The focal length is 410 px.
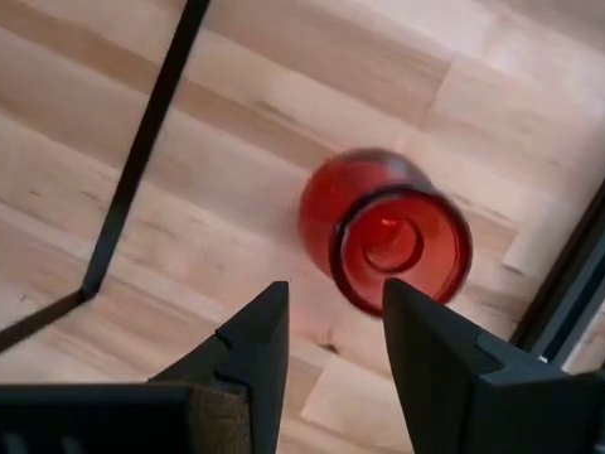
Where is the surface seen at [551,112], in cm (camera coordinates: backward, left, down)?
(-21.5, -13.1, -6.0)

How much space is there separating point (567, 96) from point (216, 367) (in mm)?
233

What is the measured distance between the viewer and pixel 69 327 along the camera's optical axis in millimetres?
243

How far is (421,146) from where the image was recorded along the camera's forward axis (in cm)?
22.0

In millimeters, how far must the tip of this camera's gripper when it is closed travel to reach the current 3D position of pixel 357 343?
140

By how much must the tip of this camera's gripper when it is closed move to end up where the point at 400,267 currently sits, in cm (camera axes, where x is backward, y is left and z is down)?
(-3.1, -2.4, -0.5)

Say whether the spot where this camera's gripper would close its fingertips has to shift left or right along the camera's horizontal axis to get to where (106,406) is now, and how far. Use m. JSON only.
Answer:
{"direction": "left", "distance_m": 0.026}

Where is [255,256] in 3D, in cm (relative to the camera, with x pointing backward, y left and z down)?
(-23.2, 2.7, 1.7)

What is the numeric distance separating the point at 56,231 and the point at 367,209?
195 millimetres

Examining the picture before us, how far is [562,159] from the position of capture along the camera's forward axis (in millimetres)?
219

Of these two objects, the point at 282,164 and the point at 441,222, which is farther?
the point at 282,164

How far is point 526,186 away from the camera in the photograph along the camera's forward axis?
222 mm

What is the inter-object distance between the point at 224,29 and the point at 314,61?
5.0 cm

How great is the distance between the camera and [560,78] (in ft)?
0.70

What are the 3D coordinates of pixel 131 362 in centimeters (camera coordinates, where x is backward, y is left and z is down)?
(-24.5, 10.4, 8.2)

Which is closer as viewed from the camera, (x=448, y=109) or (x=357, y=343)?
(x=448, y=109)

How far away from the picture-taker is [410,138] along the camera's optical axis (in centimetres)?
21.9

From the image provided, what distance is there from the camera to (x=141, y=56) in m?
0.22

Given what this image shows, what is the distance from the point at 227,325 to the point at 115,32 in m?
0.20

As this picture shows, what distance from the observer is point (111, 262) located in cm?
23.5

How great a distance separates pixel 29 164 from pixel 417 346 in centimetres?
23.8

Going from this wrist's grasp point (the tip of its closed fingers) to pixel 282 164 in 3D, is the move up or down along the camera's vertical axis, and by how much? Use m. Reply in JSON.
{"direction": "up", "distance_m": 0.053}

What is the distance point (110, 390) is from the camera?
0.113 ft

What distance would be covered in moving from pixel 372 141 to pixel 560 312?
0.14m

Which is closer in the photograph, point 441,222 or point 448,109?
point 441,222
